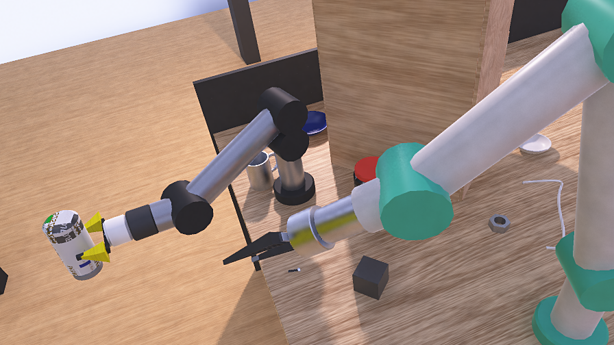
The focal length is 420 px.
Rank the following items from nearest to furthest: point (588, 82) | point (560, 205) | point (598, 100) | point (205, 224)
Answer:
point (588, 82) → point (598, 100) → point (205, 224) → point (560, 205)

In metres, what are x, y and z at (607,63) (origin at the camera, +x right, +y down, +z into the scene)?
(0.272, -0.099, 0.376)

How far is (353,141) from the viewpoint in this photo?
1.098 meters

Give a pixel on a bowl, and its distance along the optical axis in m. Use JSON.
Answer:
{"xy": [536, 144], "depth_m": 1.141}

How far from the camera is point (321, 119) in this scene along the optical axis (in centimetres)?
136.6

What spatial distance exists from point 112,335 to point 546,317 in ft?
5.370

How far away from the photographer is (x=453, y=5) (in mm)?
753

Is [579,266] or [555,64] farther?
[579,266]

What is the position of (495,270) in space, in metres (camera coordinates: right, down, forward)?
(0.390, 0.202, 0.858)

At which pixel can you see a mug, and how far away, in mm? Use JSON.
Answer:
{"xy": [261, 172], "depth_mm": 1110}

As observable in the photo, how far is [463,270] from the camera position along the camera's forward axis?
868mm

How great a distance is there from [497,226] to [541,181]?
0.217 meters

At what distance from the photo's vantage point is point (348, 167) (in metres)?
1.171

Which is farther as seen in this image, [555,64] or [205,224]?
[205,224]

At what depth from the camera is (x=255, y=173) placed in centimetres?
110.9

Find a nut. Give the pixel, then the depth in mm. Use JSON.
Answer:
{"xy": [500, 220], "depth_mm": 945}

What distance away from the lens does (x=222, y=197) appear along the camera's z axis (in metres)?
2.312

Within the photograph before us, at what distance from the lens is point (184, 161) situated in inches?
103.67

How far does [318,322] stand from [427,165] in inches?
18.48

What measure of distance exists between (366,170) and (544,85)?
53.3 cm
